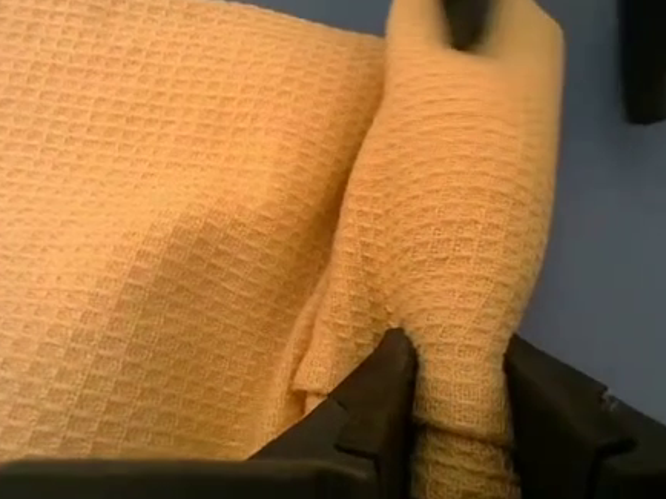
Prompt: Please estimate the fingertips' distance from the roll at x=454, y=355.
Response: Distance is 0.7 inches.

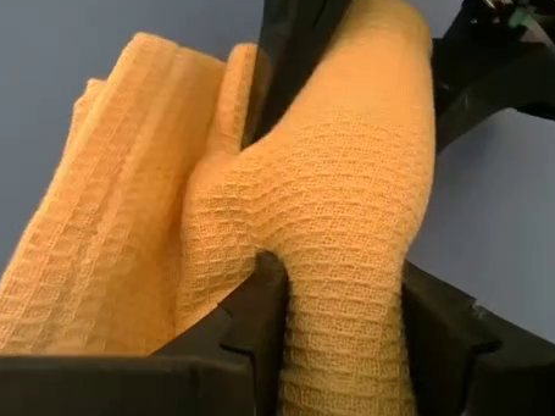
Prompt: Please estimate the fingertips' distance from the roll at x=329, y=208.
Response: Distance is 1.3 inches.

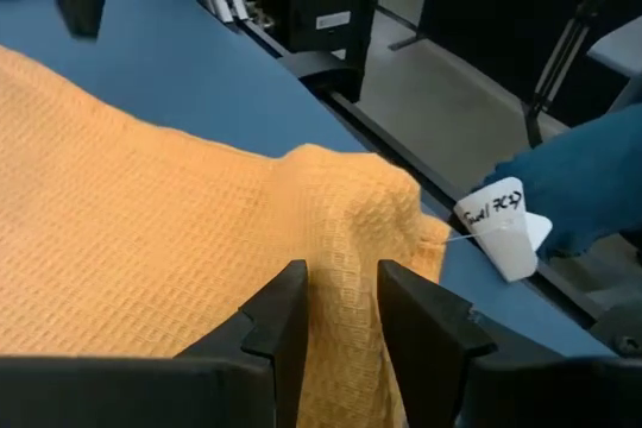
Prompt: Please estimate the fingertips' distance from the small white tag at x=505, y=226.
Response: Distance is 2.3 inches.

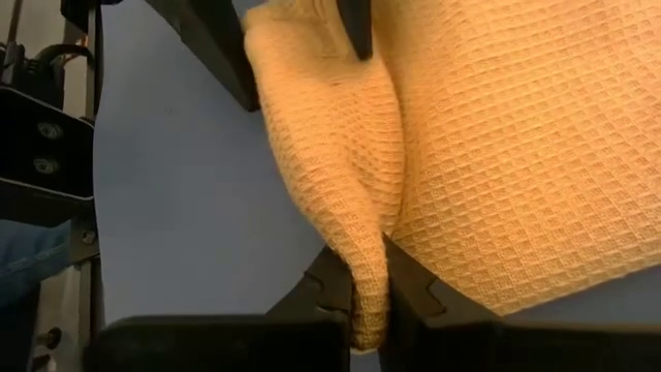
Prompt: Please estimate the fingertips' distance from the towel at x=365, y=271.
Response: Distance is 1.2 inches.

